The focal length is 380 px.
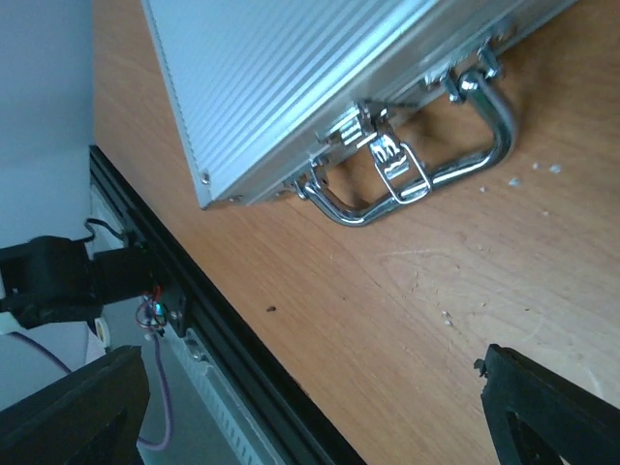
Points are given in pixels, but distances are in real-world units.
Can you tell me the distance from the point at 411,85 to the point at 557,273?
0.302ft

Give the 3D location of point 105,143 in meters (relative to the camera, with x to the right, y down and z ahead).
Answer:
(-0.311, -0.133, 0.571)

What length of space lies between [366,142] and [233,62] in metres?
0.07

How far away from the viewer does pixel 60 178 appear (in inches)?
24.94

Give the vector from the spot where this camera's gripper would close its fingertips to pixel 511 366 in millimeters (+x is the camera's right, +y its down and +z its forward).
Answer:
(42, -5, -15)

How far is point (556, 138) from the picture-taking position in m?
0.14

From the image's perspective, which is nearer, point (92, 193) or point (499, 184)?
point (499, 184)

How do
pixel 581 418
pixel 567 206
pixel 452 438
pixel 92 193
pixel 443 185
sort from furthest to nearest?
pixel 92 193 → pixel 452 438 → pixel 443 185 → pixel 567 206 → pixel 581 418

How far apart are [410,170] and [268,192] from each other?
81 mm

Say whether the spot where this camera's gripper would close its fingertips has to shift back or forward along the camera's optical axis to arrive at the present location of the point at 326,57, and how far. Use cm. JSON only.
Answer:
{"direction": "forward", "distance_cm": 4.1}

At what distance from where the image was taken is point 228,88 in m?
0.18

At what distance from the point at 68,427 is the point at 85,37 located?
0.65 metres

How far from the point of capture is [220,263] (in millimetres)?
350

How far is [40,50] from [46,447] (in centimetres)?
64.9

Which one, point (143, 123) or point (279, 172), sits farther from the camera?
point (143, 123)

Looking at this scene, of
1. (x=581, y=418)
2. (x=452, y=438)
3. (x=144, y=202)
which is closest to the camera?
(x=581, y=418)

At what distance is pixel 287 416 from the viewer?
1.001ft

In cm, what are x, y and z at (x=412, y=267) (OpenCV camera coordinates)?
(5.2, 1.8, 19.5)

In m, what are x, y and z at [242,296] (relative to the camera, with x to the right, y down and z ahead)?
(-0.059, 0.056, 0.328)

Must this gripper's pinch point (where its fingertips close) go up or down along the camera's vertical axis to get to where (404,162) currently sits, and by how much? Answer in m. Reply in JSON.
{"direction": "up", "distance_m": 0.064}

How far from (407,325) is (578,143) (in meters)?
0.12

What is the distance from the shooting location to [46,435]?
0.06 metres

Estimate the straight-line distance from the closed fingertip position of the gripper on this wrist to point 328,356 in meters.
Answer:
0.17

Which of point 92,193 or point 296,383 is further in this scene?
point 92,193

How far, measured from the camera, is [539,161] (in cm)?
14.4

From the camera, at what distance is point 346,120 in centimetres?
15.5

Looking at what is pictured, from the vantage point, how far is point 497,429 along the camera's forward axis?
86 millimetres
